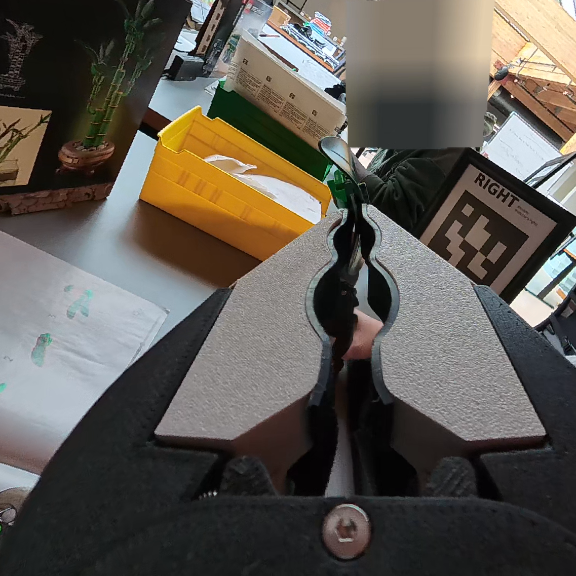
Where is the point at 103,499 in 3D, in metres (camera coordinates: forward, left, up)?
(0.066, 0.024, -0.028)

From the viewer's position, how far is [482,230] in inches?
27.11

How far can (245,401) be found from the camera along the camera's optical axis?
0.075 meters

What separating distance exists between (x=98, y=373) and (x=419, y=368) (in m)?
0.357

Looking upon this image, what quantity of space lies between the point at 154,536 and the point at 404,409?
0.039m

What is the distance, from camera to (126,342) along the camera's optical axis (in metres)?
0.420

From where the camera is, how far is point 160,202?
1.968ft

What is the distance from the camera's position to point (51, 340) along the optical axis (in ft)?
1.263

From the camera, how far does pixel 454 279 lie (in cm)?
9.2

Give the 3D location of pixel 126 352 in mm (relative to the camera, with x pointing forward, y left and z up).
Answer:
(412, 137, -53)

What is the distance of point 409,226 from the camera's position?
3.530 ft

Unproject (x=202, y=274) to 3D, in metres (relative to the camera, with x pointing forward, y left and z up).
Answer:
(0.552, 0.099, 0.024)

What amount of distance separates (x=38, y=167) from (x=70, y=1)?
16.5cm

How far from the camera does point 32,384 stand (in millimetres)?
349

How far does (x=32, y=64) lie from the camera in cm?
36.3
